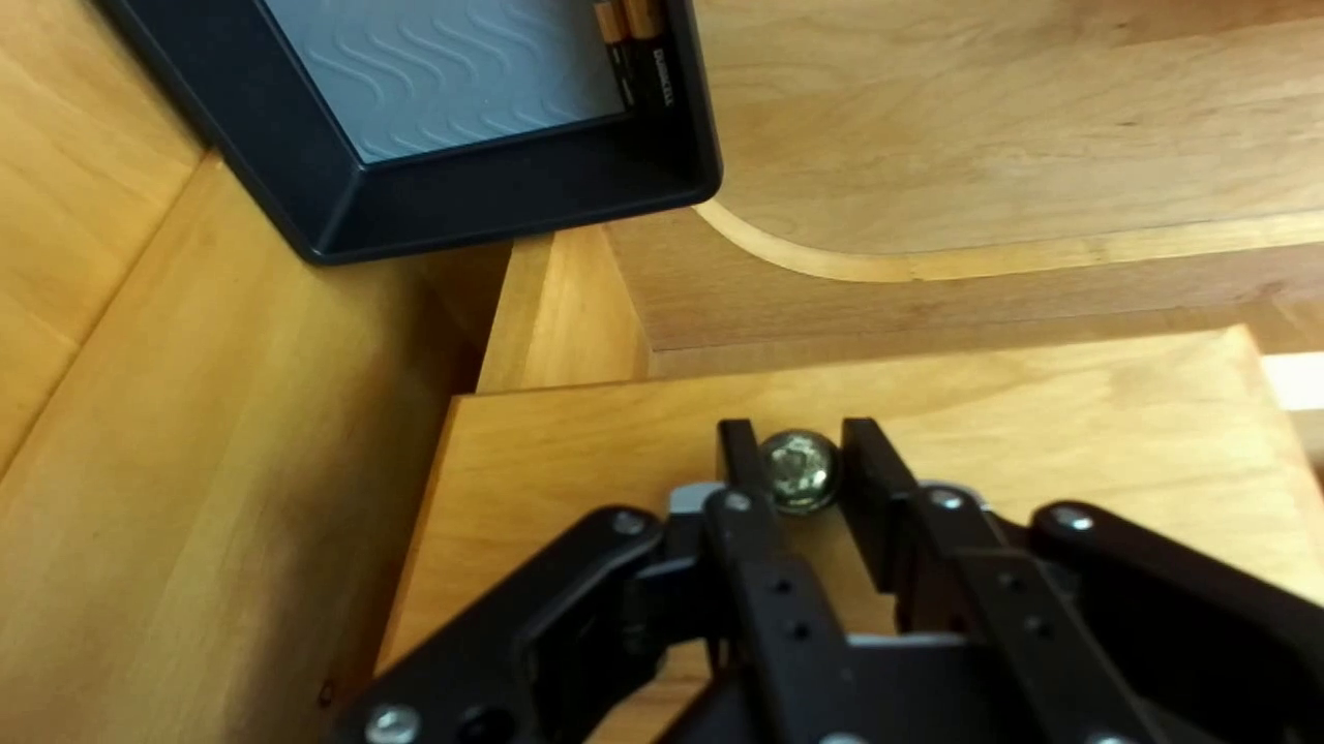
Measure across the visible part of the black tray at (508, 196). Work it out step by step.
True size ≈ 17.8 cm
Edge pixels: (198, 132), (716, 132)
Size in the image = 716 − 198 = 518 px
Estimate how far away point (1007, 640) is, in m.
0.09
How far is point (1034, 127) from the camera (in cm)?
31.6
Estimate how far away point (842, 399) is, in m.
0.19
